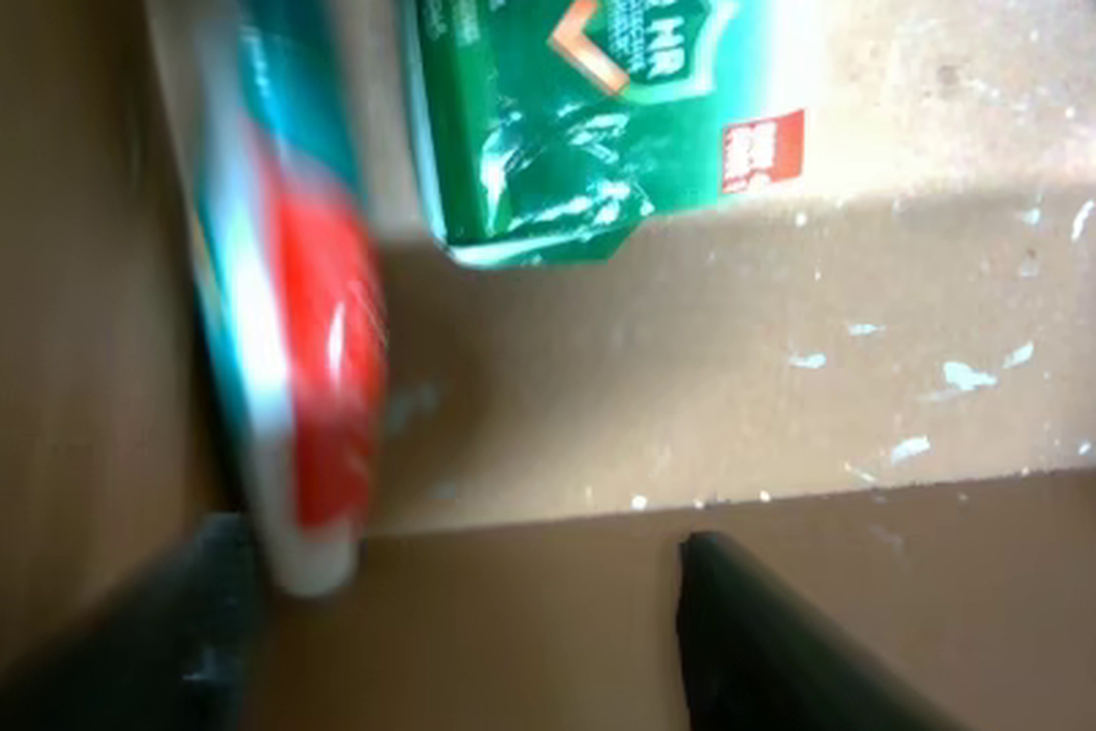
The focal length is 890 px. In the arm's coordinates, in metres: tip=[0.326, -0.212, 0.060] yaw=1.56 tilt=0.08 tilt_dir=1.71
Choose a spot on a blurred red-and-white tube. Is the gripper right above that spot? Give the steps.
Blurred red-and-white tube: at (298, 304)
Going straight down, the gripper lands at: (422, 277)
Gap right in the image ≈ -0.018 m
Gap up in the image ≈ 0.009 m (as if seen from straight overhead; perspective puts the point's pixel below the landing spot)
Image right, in the arm's axes = (cos(yaw), sin(yaw)) = (cos(1.56), sin(1.56)) = (0.011, 1.000)
Image up, in the arm's axes = (-sin(yaw), cos(yaw)) = (-1.000, 0.011)
Move = gap right * image right + gap up * image up = -0.018 * (0.011, 1.000) + 0.009 * (-1.000, 0.011) = (-0.009, -0.018) m
New position = tip + move = (0.326, -0.212) + (-0.009, -0.018) = (0.317, -0.230) m
Distance to move = sqrt((-0.009)^2 + (-0.018)^2) = 0.02012 m
Lined up (within 0.02 m)? 0.02012 >= 0.02, so no
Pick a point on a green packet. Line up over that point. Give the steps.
Green packet: at (579, 4)
Going straight down, the gripper lands at: (422, 277)
Gap right in the image ≈ 0.018 m
Gap up in the image ≈ 0.052 m
Image right, in the arm's axes = (cos(yaw), sin(yaw)) = (cos(1.56), sin(1.56)) = (0.011, 1.000)
Image up, in the arm's axes = (-sin(yaw), cos(yaw)) = (-1.000, 0.011)
Move = gap right * image right + gap up * image up = 0.018 * (0.011, 1.000) + 0.052 * (-1.000, 0.011) = (-0.052, 0.019) m
New position = tip + move = (0.326, -0.212) + (-0.052, 0.019) = (0.274, -0.193) m
Distance to move = sqrt((-0.052)^2 + 0.019^2) = 0.055 m
Lined up already (within 0.02 m)? 0.055 >= 0.02, so no
